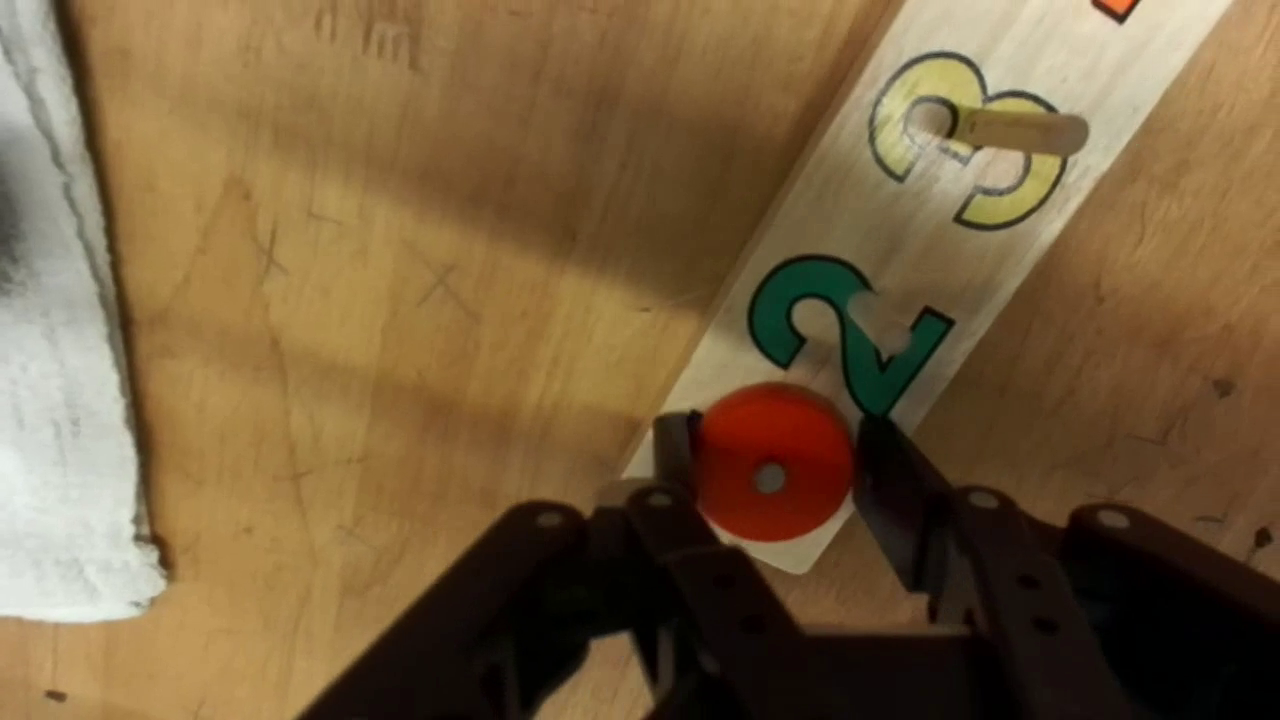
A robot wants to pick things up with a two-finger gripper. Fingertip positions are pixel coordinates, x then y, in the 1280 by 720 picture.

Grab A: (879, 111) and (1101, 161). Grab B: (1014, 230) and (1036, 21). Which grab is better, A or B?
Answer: B

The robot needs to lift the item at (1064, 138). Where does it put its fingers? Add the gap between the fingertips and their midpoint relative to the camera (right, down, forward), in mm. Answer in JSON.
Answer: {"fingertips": [[993, 203], [1028, 51]], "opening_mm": 30, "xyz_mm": [74, -47, 149]}

